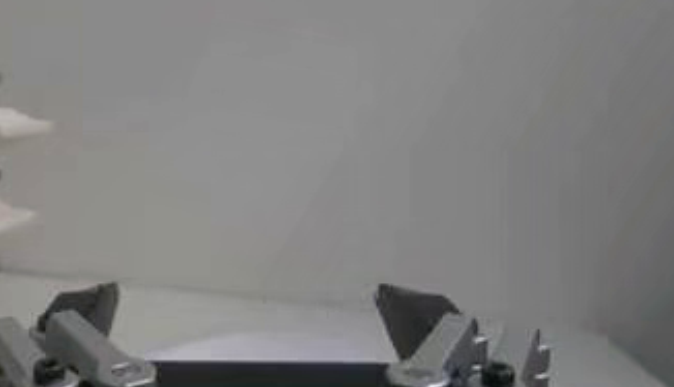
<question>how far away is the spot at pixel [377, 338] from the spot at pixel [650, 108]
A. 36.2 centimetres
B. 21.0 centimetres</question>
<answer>A</answer>
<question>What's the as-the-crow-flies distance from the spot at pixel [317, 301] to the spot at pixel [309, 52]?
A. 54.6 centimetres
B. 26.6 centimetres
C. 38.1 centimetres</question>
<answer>B</answer>
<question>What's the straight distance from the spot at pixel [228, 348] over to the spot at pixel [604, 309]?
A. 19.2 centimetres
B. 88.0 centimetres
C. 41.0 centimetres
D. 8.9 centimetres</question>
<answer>C</answer>
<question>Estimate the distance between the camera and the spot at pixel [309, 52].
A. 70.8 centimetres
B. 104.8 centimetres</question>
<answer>A</answer>
